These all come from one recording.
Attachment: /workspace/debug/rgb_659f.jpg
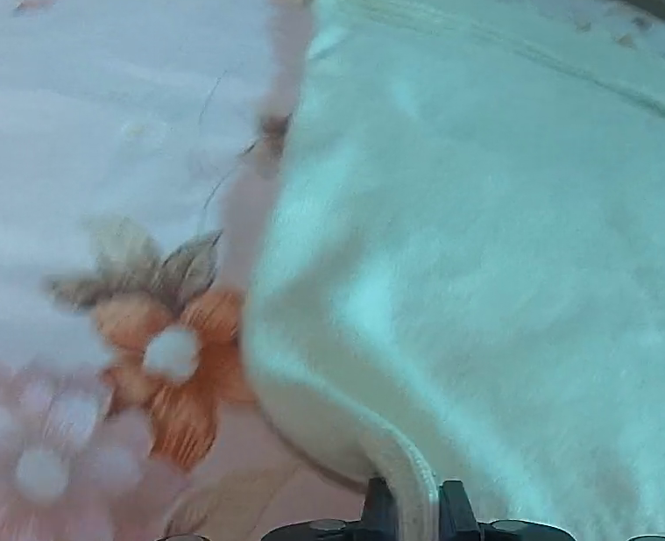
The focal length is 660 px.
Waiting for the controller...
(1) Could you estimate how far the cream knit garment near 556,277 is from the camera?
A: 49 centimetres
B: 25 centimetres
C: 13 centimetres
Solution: B
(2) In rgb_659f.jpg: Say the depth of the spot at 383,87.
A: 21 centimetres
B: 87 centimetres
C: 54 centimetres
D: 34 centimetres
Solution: D
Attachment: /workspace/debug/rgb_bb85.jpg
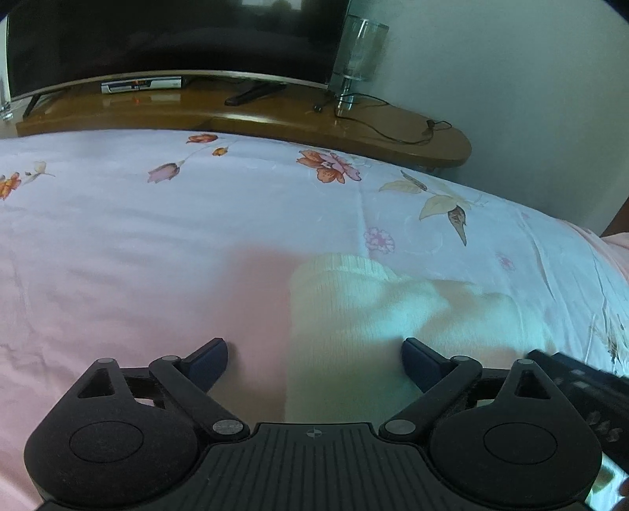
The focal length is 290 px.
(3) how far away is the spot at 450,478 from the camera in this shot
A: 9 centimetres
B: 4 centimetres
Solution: B
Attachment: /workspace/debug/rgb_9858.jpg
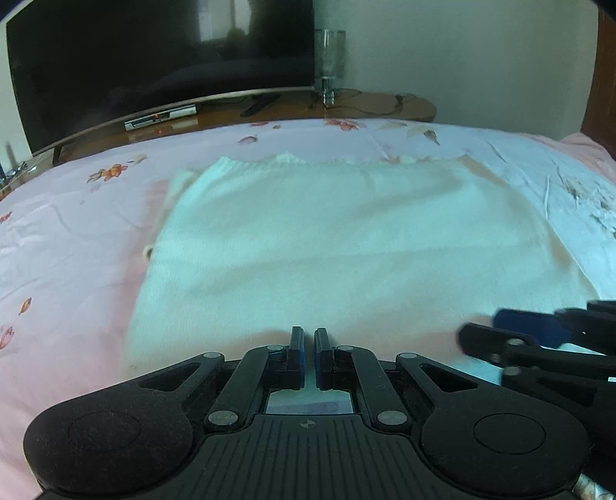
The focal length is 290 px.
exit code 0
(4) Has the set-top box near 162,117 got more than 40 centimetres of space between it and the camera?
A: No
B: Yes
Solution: B
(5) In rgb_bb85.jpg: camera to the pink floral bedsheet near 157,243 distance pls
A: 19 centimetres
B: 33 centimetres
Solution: A
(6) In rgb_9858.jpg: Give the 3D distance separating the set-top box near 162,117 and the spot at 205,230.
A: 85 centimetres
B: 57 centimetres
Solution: A
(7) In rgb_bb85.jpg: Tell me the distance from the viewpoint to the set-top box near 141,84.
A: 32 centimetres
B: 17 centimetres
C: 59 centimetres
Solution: C
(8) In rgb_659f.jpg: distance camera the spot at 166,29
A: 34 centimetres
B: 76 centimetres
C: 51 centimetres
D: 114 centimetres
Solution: A
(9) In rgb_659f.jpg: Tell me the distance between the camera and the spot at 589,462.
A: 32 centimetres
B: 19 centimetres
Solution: B
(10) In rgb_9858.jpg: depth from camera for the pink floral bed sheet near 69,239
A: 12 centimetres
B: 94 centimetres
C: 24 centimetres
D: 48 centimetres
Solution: C
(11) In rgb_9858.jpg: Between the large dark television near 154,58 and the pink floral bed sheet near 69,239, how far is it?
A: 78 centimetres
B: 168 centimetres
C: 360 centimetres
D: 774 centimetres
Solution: A
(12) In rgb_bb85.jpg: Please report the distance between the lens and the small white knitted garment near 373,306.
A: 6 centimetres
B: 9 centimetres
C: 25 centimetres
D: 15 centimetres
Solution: D
